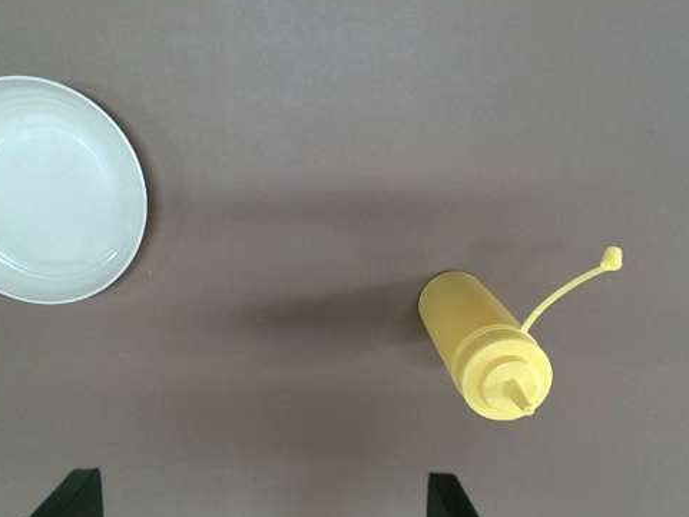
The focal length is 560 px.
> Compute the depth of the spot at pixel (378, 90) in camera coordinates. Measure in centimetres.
48.4 centimetres.
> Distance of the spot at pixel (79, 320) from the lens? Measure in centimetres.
52.3 centimetres.
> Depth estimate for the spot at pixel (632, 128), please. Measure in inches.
19.9 inches.
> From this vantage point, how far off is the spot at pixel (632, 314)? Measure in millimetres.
550 millimetres.
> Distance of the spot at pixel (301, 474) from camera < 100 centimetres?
Yes.
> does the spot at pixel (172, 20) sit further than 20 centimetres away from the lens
Yes.
